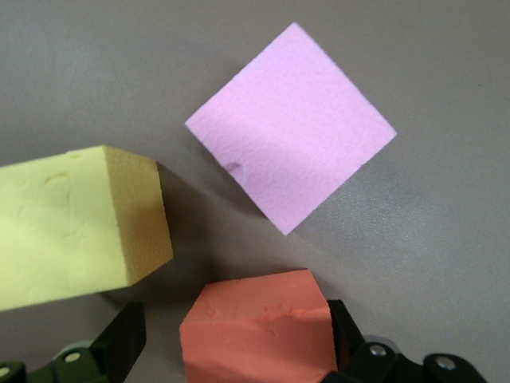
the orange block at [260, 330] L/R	right
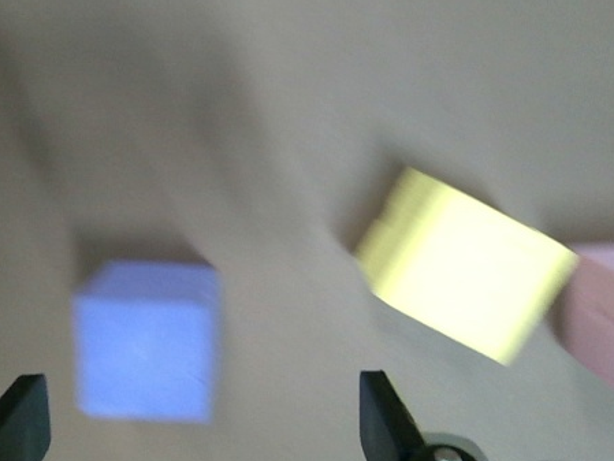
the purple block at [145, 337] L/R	left
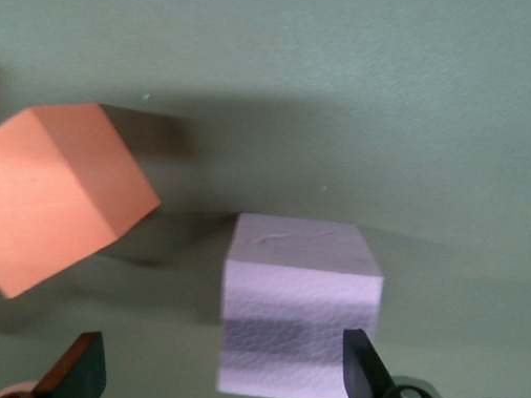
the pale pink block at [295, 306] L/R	right
